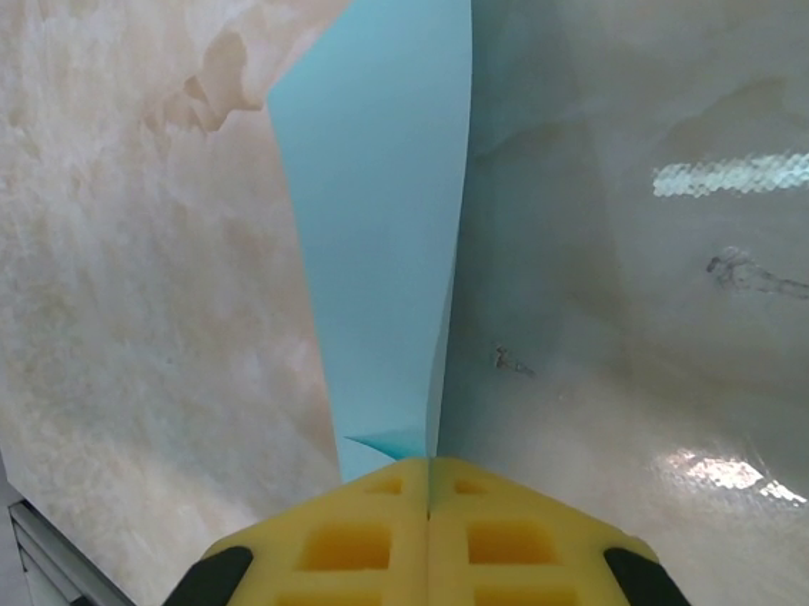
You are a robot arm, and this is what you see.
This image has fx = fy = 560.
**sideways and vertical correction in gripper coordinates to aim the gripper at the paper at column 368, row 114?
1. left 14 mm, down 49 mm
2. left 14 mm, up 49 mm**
2

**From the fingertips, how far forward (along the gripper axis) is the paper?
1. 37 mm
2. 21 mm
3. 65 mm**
3

